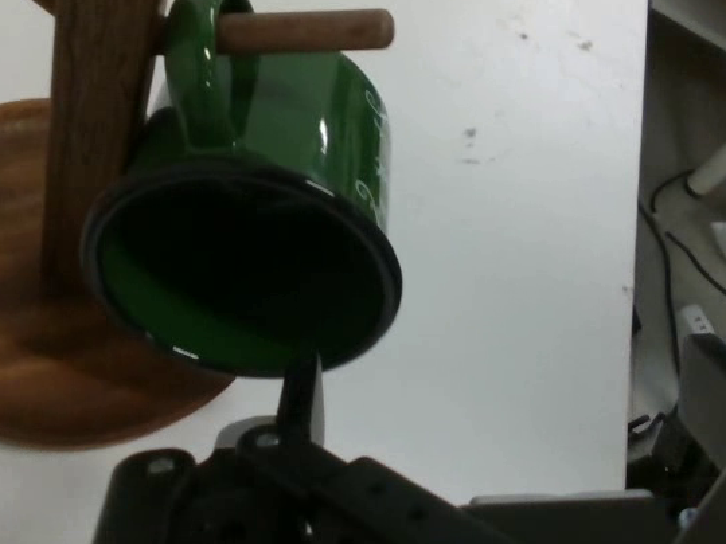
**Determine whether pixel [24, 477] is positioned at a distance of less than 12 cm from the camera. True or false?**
false

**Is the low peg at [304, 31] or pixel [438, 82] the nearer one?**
the low peg at [304, 31]

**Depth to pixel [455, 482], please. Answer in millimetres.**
336 mm

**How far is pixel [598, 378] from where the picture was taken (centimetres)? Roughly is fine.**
39 cm

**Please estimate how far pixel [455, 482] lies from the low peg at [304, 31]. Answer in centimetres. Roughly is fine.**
20 cm

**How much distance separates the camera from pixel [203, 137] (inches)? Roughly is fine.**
8 in

